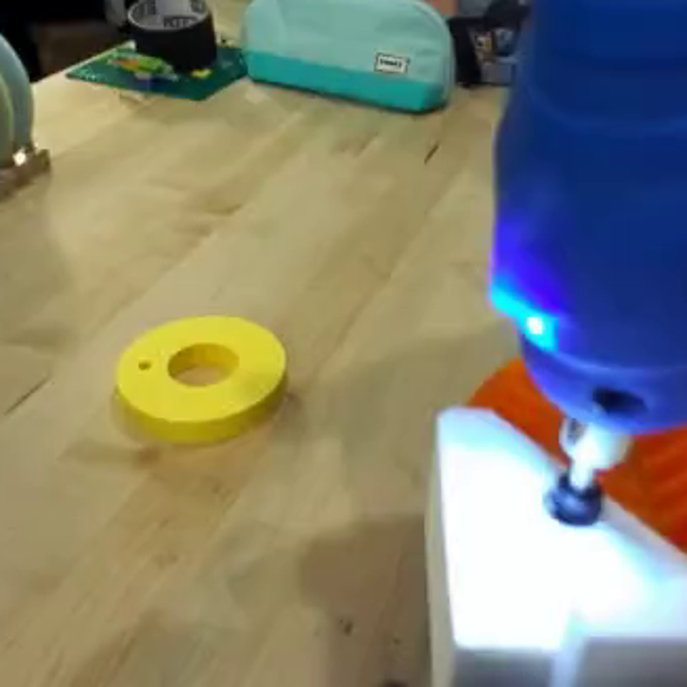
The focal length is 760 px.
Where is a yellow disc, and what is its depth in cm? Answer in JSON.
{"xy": [200, 379], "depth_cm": 42.4}
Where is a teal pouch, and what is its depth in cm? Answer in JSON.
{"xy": [354, 45], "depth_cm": 76.1}
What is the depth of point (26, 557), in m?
0.33
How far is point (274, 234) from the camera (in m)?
0.56
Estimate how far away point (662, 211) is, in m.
0.09
